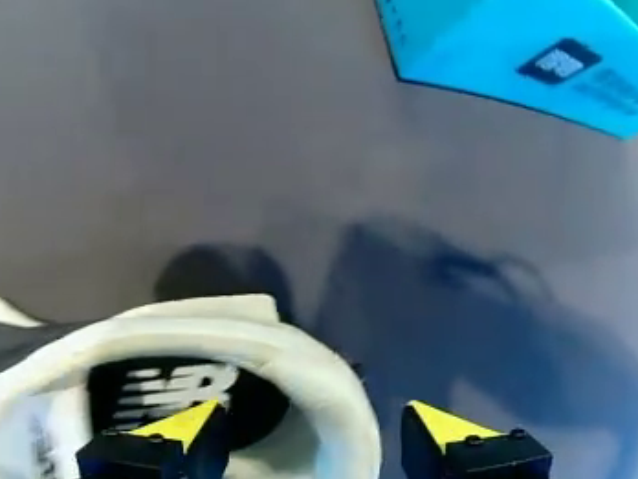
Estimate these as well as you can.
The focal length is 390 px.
Which one is deeper in the image, the point at (523,4) or the point at (569,87)?
=> the point at (569,87)
Need depth of the point at (549,245) from the camera. (in millimeters) Roughly is fine.
=> around 281 mm
How far back from the point at (61,305) is the point at (303,166) along the optical axis (millimeters)? Roughly is fine.
=> around 55 mm
closest to cam between the point at (378,28) and the point at (55,147)?
=> the point at (55,147)
Any idea how far the point at (523,4) is from the point at (378,28) (millimeters)? Roughly is fine.
=> around 119 mm
